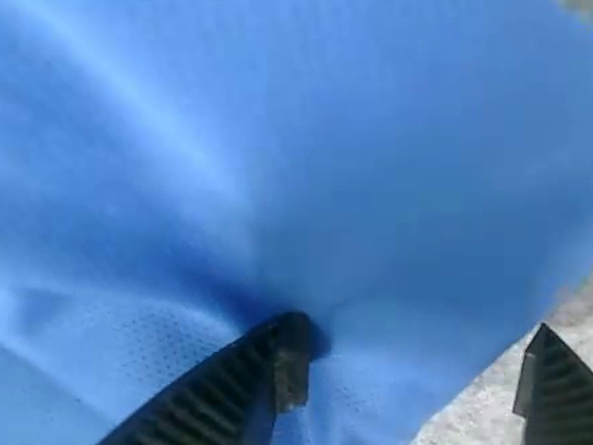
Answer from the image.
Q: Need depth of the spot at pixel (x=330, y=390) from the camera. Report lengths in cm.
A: About 13.1 centimeters from the camera.
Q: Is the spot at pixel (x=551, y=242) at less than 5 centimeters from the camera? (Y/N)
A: N.
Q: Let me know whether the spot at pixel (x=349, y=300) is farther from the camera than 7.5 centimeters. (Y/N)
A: Y.
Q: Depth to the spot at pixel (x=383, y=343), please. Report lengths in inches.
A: Depth: 4.9 inches.
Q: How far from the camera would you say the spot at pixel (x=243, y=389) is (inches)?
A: Around 4.1 inches.
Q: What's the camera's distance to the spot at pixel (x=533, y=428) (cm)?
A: Its depth is about 9.2 centimeters.
